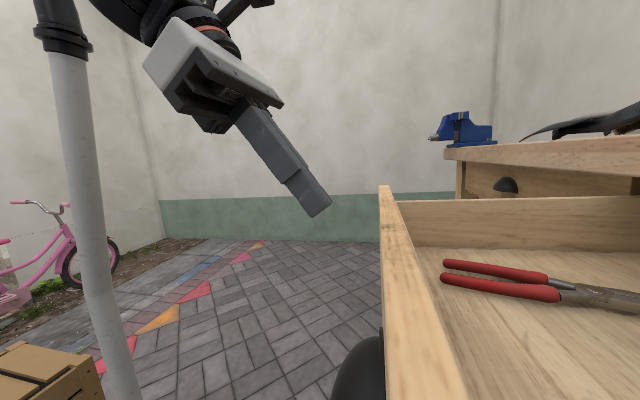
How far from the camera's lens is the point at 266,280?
169.5cm

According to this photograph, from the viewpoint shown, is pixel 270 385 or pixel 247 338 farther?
pixel 247 338

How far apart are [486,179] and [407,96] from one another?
1470mm

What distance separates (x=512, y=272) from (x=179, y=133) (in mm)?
3066

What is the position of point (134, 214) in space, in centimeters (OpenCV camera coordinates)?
(-210.9, 16.5, 255.1)

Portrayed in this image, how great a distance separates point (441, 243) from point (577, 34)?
58.31 inches

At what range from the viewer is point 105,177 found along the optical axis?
7.506ft

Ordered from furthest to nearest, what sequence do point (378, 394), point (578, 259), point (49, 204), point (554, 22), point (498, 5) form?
1. point (49, 204)
2. point (498, 5)
3. point (554, 22)
4. point (578, 259)
5. point (378, 394)

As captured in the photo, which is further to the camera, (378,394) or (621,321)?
(621,321)

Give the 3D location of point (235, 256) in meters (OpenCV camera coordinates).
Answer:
(-0.819, 0.548, 2.175)

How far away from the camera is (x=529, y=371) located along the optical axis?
159 mm

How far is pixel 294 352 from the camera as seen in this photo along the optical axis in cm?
104.4

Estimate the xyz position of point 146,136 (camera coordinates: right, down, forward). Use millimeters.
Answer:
(-2078, -761, 2688)

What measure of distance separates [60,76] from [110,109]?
2815 millimetres

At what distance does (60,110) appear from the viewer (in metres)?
0.340

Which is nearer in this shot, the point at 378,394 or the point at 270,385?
the point at 378,394

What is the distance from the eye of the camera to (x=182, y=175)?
2.675 meters

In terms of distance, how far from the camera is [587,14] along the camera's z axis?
0.997 m

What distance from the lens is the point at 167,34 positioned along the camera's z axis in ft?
0.526

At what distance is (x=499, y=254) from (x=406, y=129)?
6.162 ft

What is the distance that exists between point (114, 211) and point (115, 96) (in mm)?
1226

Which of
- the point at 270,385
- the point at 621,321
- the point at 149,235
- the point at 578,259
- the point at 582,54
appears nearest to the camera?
the point at 621,321

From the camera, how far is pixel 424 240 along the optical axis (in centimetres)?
37.0
